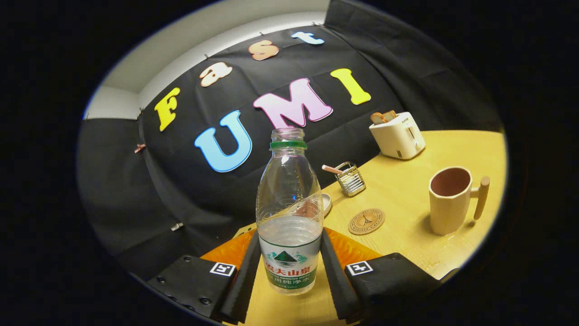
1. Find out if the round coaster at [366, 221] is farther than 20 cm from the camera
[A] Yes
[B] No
A
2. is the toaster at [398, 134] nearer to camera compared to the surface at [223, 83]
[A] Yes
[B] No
A
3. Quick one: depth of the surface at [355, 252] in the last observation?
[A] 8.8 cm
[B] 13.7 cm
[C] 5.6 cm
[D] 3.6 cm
A
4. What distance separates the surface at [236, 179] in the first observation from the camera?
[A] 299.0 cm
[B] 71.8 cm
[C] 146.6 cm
B
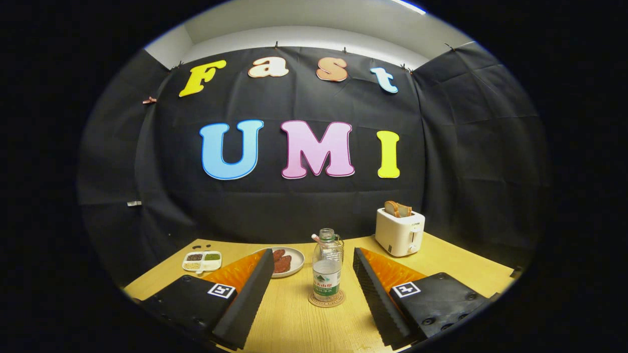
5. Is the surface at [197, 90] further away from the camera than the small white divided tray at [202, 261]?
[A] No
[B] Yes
B
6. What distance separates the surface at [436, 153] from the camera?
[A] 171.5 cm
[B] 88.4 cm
B
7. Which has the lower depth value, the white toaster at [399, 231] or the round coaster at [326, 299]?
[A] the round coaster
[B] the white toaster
A
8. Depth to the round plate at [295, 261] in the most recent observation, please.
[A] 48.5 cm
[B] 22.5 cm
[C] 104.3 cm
A
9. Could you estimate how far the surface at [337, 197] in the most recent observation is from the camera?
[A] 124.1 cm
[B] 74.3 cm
B
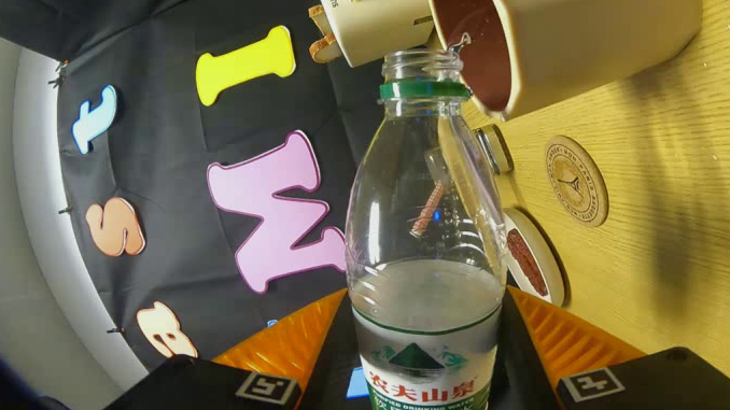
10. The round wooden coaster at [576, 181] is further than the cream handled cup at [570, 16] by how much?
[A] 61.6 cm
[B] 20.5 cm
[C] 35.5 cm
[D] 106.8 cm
B
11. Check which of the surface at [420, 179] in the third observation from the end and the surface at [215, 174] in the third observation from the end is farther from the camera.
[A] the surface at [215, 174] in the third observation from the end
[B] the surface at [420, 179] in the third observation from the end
A
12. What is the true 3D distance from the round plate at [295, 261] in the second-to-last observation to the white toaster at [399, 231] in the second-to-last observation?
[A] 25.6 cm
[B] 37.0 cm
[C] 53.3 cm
B
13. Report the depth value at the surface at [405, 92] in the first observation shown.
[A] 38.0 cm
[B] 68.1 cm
B
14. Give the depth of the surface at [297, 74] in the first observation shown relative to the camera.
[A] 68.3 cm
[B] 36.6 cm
A
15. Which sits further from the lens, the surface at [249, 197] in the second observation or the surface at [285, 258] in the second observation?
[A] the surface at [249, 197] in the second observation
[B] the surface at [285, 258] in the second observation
A
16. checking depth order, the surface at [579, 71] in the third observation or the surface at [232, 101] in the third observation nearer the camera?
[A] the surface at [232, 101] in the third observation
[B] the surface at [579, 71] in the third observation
B
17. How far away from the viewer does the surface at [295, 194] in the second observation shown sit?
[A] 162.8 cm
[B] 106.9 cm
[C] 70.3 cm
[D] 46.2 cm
C
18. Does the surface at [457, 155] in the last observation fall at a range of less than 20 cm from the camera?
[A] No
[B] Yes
B
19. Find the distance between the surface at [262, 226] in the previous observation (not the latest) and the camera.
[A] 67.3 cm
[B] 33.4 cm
A
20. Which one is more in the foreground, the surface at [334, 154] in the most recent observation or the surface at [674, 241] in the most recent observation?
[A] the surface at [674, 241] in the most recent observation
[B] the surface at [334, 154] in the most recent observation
A
